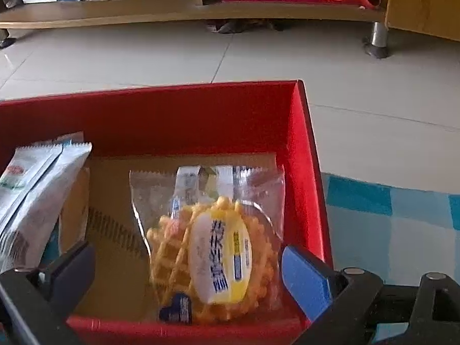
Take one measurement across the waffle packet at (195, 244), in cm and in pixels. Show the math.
Physical size ≈ 8.3 cm
Edges: (146, 246), (282, 243)
Apparent size = sqrt((282 - 146)^2 + (246 - 243)^2) = 136 px
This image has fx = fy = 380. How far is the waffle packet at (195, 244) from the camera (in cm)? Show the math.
Distance = focal length * physical size / apparent size = 380 * 8.3 / 136 = 23.2 cm
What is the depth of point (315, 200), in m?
0.20
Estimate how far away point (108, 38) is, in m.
0.99
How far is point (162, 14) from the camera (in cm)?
81.4
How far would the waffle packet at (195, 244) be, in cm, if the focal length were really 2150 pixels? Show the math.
Distance = focal length * physical size / apparent size = 2150 * 8.3 / 136 = 131.2 cm
